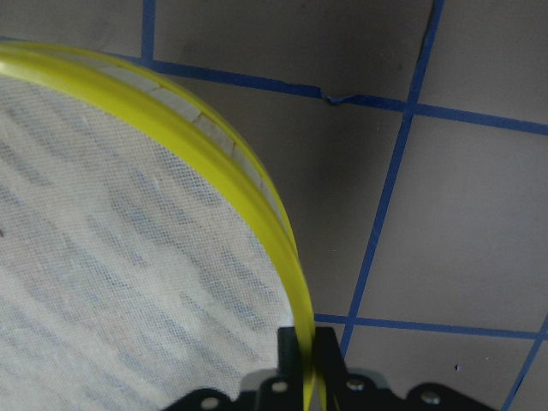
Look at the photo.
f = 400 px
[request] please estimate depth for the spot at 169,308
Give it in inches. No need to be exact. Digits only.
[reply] 7
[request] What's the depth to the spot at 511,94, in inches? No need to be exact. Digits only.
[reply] 14
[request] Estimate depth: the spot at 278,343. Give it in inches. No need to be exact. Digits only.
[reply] 6
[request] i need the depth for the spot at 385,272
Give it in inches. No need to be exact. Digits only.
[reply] 17
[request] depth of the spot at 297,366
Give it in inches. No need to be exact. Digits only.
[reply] 5
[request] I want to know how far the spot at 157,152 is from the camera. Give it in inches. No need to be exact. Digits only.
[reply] 6
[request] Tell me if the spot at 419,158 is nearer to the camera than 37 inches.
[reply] yes
